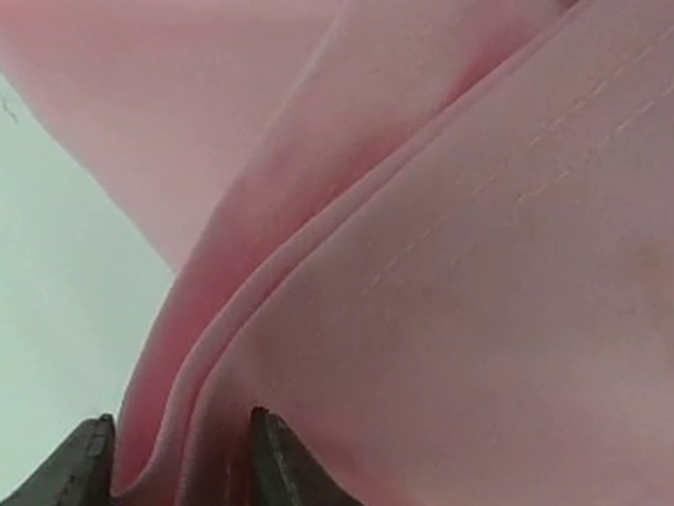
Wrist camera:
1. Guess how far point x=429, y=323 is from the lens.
156 mm
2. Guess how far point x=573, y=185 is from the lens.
147 mm
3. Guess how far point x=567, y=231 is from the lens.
149 mm
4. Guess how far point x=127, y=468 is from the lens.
141 mm
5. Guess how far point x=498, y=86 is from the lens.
147 mm
